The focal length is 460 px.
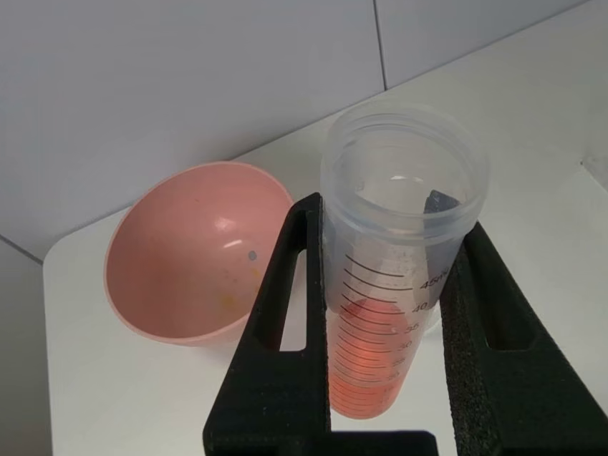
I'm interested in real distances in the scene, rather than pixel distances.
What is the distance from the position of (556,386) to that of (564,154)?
1.283 ft

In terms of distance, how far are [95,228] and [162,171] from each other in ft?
0.303

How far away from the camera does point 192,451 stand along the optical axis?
13.88 inches

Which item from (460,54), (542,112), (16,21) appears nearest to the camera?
(16,21)

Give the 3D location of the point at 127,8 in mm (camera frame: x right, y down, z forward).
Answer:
(-125, -157, 336)

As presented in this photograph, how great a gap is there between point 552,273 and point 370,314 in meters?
0.296

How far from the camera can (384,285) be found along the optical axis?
10.2 cm

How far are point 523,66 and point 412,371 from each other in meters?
0.333

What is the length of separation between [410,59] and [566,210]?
21.5cm

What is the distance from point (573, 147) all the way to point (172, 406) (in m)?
0.409

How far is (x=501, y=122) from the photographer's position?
0.431 metres

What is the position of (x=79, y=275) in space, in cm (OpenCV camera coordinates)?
(-21.5, 4.6, 45.9)

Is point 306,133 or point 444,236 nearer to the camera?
point 444,236

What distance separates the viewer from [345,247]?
10.0cm

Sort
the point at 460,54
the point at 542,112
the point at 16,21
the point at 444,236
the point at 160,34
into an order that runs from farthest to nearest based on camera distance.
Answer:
1. the point at 460,54
2. the point at 542,112
3. the point at 160,34
4. the point at 16,21
5. the point at 444,236

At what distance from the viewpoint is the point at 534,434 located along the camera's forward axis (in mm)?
63

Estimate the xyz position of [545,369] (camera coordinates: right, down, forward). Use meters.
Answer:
(0.039, 0.023, 0.071)

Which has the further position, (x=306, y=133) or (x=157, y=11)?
(x=306, y=133)

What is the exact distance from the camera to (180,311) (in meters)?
0.385

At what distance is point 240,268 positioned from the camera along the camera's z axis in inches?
16.10

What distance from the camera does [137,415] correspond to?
378 millimetres

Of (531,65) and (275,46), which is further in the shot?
(531,65)

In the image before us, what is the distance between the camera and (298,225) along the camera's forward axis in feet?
0.386
